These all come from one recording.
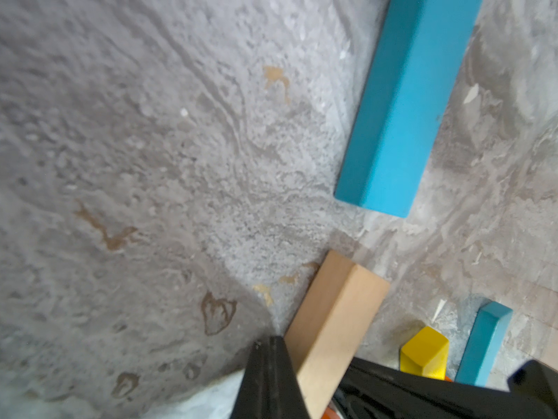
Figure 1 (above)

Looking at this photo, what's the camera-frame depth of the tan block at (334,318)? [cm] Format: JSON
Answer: {"estimate_cm": 8.7}
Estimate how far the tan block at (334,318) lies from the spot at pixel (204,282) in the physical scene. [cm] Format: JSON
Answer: {"estimate_cm": 4.9}
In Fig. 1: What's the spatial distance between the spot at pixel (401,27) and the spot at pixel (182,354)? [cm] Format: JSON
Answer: {"estimate_cm": 12.4}
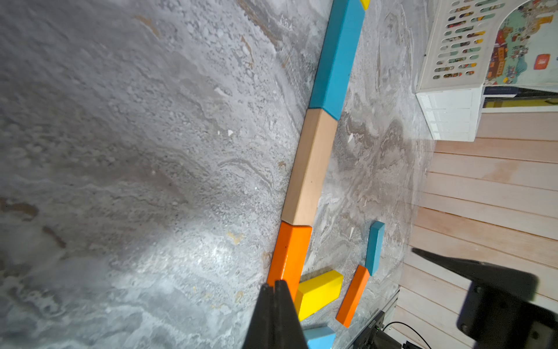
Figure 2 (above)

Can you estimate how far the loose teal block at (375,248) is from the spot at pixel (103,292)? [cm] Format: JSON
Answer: {"estimate_cm": 35.8}
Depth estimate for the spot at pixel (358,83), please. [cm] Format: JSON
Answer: {"estimate_cm": 21.3}
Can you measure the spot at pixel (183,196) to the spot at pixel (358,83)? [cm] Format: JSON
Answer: {"estimate_cm": 20.7}
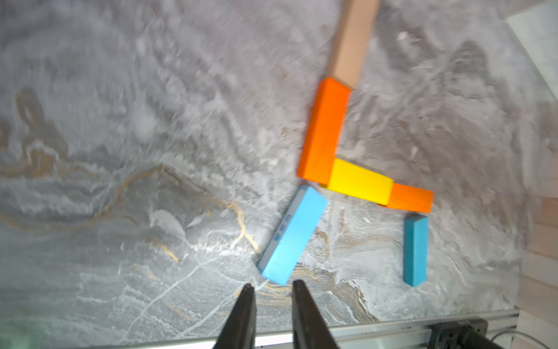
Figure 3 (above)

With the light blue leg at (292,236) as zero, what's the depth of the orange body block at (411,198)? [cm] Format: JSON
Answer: {"estimate_cm": 6.4}
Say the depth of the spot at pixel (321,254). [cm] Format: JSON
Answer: {"estimate_cm": 21.1}
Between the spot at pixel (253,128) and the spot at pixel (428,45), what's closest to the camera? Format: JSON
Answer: {"estimate": "spot at pixel (253,128)"}
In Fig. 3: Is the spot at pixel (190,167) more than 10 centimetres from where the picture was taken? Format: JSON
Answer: {"estimate": true}
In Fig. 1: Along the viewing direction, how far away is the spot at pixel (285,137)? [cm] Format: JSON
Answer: {"estimate_cm": 7.7}
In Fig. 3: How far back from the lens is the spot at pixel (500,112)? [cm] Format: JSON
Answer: {"estimate_cm": 34.0}
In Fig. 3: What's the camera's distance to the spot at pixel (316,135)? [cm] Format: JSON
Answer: {"estimate_cm": 17.6}
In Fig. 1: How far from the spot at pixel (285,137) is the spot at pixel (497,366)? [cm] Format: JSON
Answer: {"estimate_cm": 41.4}
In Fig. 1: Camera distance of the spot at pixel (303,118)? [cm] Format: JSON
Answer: {"estimate_cm": 7.8}
